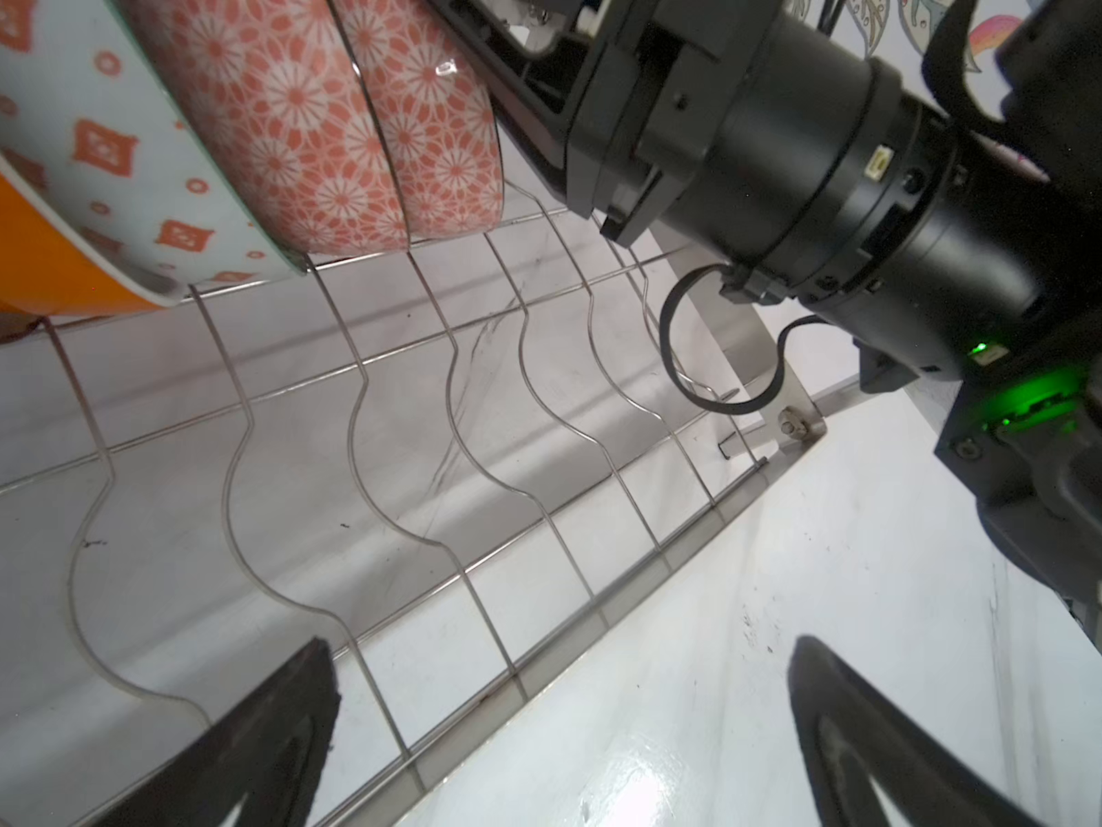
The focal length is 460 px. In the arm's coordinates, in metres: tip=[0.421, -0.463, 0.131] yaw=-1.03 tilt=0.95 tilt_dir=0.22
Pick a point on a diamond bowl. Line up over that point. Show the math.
Diamond bowl: pixel (125, 157)
Where the gripper would land: (447, 647)
Offset right in the picture ≈ -0.101 m
Offset up in the picture ≈ 0.097 m
Picture right, in the arm's axes = (cos(yaw), sin(yaw)) = (cos(-1.03), sin(-1.03)) = (0.515, -0.857)
Picture up, in the arm's axes = (-sin(yaw), cos(yaw)) = (0.857, 0.515)
Move = offset right · picture right + offset up · picture up = -0.101 · (0.515, -0.857) + 0.097 · (0.857, 0.515) = (0.031, 0.137) m
Target = tip + move = (0.421, -0.463) + (0.031, 0.137) = (0.452, -0.326) m
Length of the move = √(0.031² + 0.137²) = 0.140 m
Lined up already (within 0.02 m)? 0.140 ≥ 0.02, so no
